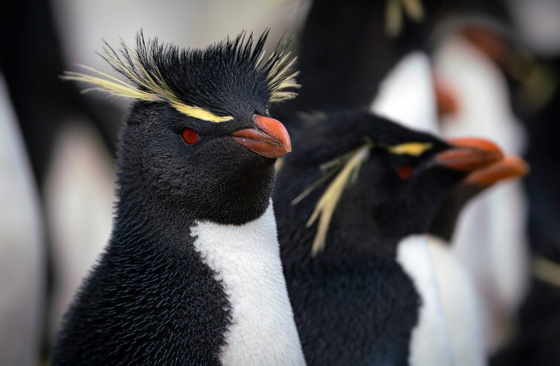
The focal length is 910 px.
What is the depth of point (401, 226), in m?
0.804
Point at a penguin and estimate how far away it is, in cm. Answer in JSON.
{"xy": [190, 212], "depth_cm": 59.7}
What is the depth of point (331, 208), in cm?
74.6
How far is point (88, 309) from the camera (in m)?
0.622
